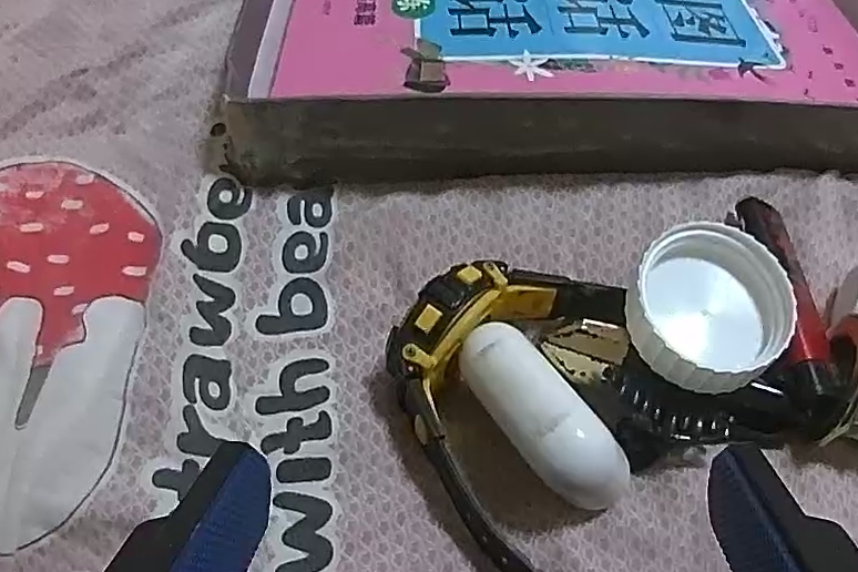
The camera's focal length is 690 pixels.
Question: The arm sets a ruler down so it separates the black-and-yellow watch from the white lid. Which side of the ruler is the white lid on in the image, left or right?
Answer: right

Question: Along the image's horizontal, which way should someone push the black-and-yellow watch to move it toward the red-and-black lighter, left or right?
Answer: right

